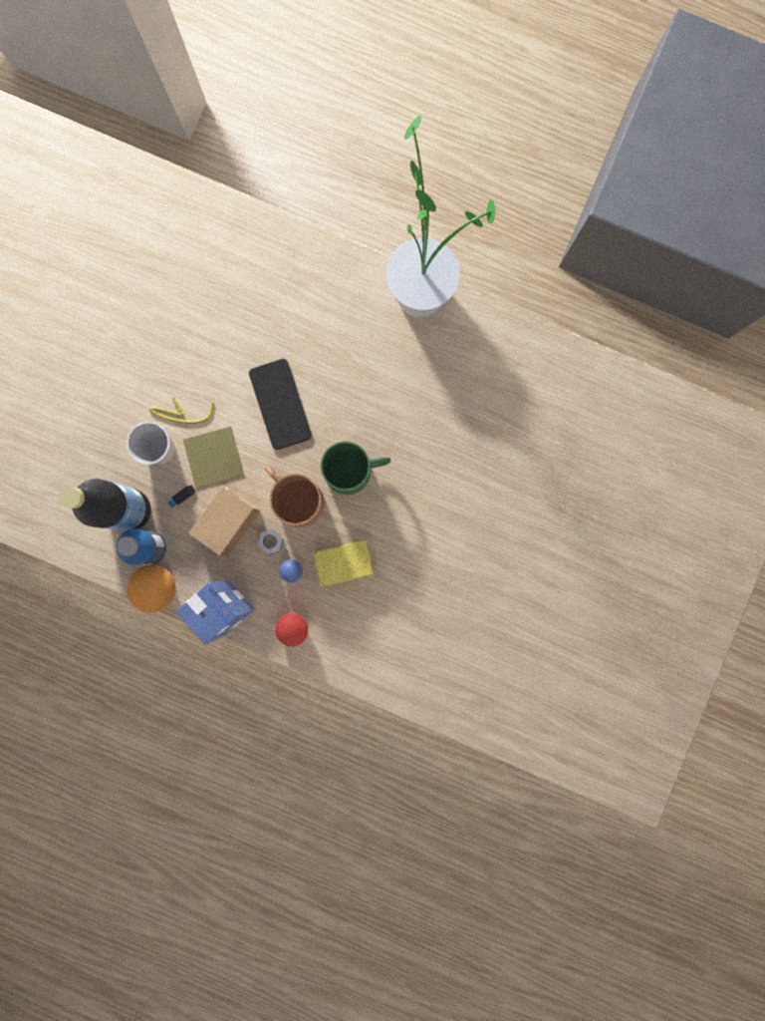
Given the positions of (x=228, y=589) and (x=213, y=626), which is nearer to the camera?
(x=213, y=626)

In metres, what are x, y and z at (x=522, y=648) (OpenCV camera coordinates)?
(0.244, 0.241, 1.552)

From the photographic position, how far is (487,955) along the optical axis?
2443 millimetres

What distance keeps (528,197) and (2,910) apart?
2484 mm

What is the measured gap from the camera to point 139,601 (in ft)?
4.88

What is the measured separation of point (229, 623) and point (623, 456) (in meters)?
0.74

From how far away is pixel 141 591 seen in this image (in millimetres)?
1483

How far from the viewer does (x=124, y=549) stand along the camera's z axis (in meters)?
1.42

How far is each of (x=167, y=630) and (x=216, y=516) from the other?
1113mm

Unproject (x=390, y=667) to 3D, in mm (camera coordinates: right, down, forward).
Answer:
(15, 273, 1551)

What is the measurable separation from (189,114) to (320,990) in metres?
2.46

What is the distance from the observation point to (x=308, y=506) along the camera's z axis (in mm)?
1563

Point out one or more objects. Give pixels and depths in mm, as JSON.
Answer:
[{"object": "mug", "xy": [348, 467], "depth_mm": 1567}, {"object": "bottle", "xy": [107, 505], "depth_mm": 1354}]

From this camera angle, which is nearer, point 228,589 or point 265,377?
point 228,589

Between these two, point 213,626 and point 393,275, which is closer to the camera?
point 213,626

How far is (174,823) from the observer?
8.084ft

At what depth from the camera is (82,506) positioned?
50.79 inches

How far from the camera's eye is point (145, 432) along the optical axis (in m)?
1.53
